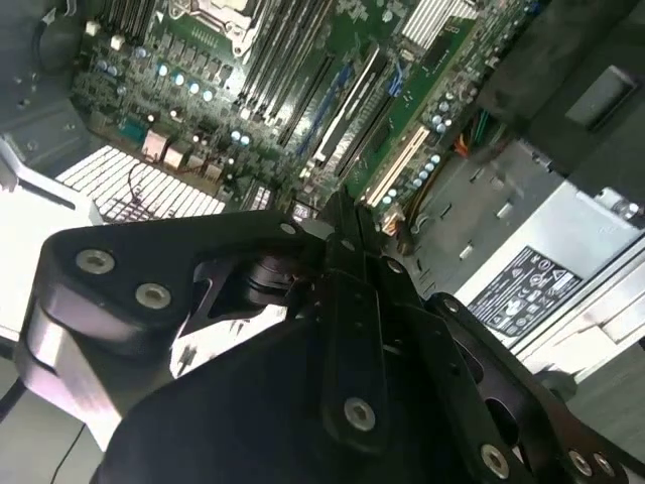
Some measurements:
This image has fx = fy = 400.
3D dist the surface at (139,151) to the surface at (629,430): 2780 mm
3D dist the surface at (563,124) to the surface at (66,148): 339 mm
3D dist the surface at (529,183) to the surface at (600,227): 48 mm
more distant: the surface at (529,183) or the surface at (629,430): the surface at (629,430)
